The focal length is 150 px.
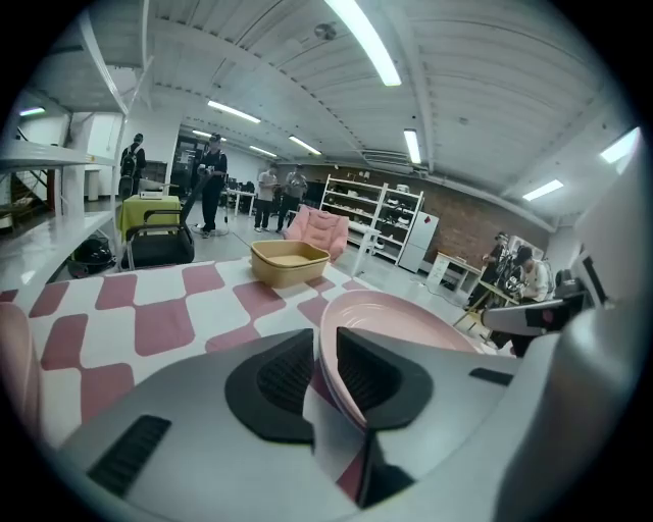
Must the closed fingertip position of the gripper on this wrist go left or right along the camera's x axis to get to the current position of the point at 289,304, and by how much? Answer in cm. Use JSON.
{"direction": "left", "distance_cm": 6.3}

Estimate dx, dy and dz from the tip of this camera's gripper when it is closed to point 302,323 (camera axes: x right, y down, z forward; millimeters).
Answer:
(-38, 44, 97)

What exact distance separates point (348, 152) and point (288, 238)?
435.9 centimetres

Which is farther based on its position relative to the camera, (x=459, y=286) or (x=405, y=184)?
(x=405, y=184)

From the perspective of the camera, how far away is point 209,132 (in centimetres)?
362.7

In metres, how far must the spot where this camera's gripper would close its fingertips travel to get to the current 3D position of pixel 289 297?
0.162

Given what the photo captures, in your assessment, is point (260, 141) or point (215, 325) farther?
point (260, 141)

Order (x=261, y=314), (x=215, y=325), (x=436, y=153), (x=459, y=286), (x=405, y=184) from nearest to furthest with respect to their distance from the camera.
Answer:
1. (x=215, y=325)
2. (x=261, y=314)
3. (x=436, y=153)
4. (x=459, y=286)
5. (x=405, y=184)

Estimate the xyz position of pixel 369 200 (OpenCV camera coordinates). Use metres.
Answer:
(1.333, -1.594, 4.181)

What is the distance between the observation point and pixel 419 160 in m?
2.641

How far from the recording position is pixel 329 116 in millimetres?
2605

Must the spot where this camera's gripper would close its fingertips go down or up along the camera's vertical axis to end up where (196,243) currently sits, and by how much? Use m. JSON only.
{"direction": "up", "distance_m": 0.243}

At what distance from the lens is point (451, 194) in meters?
3.299

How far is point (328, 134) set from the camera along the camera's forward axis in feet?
11.447

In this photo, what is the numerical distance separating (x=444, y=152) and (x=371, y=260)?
9.894 feet

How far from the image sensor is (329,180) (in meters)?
4.937

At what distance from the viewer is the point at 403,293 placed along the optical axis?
2377 millimetres

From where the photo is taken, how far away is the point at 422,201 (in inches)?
141.37

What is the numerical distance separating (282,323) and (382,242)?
4.385 metres

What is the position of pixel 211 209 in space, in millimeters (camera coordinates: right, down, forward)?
(-1968, -814, 2304)

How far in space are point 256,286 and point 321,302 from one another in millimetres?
119

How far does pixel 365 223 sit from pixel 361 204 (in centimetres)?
65.5

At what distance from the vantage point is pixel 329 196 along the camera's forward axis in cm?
505.5

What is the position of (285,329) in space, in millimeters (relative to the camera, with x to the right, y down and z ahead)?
(-50, 98, 188)

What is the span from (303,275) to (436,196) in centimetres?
480.5

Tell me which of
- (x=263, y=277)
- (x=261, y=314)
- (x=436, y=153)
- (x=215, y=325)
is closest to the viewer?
(x=215, y=325)

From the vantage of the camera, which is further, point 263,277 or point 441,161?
point 441,161
